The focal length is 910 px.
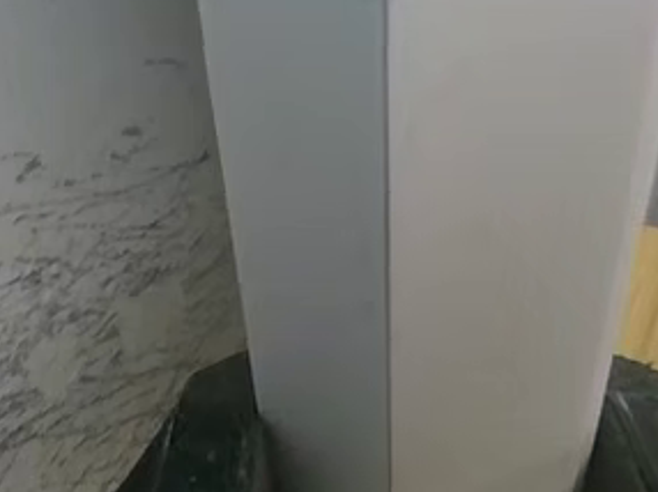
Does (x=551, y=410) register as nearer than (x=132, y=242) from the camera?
Yes

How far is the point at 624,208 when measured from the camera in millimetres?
62

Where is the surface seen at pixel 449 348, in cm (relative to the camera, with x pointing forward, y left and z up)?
(6.7, -0.9, -0.8)

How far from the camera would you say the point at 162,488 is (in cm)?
6.9

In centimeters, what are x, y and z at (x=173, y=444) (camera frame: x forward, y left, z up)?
(7.4, 1.3, -1.6)

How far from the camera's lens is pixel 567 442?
71 mm

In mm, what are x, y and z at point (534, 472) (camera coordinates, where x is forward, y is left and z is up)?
(72, -17, -19)

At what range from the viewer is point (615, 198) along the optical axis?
61mm

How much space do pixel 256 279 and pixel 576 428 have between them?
2.8 centimetres

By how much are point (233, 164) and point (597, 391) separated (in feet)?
0.107

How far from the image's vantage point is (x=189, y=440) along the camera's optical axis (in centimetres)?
7.4

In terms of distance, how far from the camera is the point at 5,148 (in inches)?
3.37

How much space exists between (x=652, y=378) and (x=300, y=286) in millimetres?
33

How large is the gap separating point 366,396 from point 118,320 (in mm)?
47

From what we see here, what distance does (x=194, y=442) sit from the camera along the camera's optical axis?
73 mm

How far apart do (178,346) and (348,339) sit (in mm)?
58

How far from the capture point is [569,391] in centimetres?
6.8

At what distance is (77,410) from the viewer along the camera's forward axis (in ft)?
0.351

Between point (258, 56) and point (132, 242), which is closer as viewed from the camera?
point (258, 56)

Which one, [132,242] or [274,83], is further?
[132,242]
